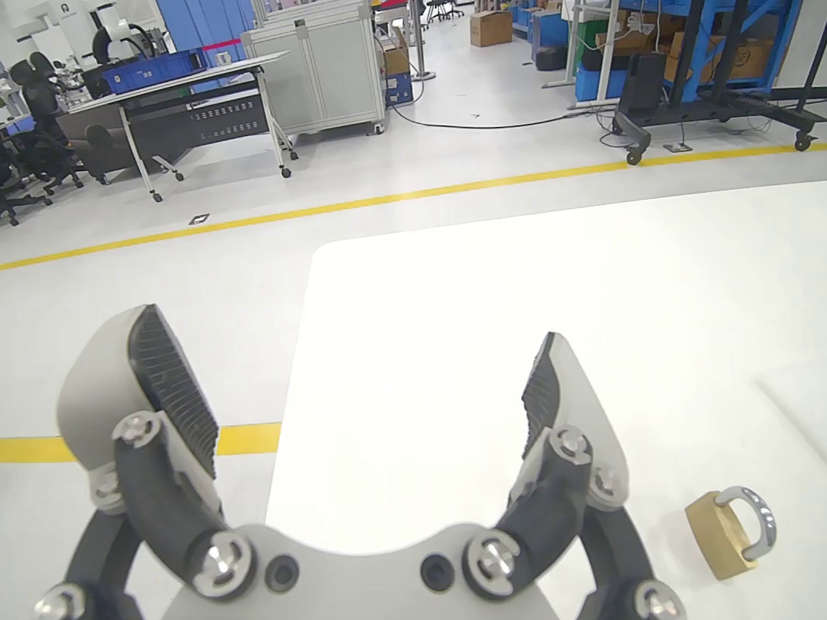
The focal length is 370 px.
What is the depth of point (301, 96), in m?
2.893
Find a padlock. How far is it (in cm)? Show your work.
Position in the image: (724, 543)
Edges: (719, 491), (752, 569)
Apparent span = √((752 − 719)² + (569 − 491)²) = 85 px
Actual span ≈ 4.5 cm
Depth = focal length × actual span / apparent span = 370 × 4.5 / 85 = 19.6 cm
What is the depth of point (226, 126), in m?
2.675
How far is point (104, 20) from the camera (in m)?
2.805
